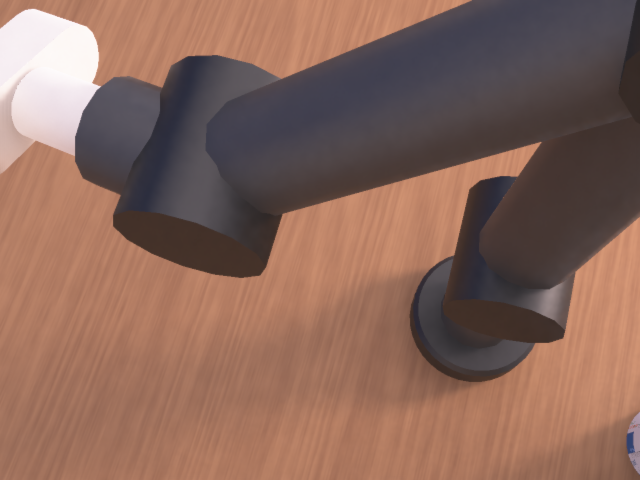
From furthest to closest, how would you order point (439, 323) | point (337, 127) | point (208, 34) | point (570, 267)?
point (208, 34)
point (439, 323)
point (570, 267)
point (337, 127)

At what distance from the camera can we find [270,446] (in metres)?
0.707

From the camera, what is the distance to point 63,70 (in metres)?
0.505

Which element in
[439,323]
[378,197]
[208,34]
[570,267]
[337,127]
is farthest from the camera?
[208,34]

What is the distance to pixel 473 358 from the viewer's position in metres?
0.700

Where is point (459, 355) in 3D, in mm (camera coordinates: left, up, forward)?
(-119, -99, 701)

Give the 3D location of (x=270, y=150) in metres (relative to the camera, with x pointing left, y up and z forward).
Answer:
(0.023, 0.042, 0.386)

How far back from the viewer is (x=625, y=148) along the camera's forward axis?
35.2 cm

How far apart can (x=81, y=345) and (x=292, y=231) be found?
0.217 m

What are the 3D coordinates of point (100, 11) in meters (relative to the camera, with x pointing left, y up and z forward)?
(0.229, 0.238, 0.856)

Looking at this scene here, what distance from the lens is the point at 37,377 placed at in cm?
72.5

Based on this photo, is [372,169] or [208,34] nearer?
[372,169]

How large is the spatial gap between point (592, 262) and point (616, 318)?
56 millimetres

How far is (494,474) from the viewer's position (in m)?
0.701

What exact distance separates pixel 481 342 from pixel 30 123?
39.8cm

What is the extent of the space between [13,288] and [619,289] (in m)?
0.558

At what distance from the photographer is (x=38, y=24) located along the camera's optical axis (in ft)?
1.629

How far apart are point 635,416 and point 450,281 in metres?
0.262

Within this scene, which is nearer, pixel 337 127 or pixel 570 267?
pixel 337 127

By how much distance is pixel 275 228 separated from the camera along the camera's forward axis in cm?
43.7

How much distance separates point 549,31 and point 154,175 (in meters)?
0.205

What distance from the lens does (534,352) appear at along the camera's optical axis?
738mm

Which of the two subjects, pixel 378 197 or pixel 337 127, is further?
pixel 378 197
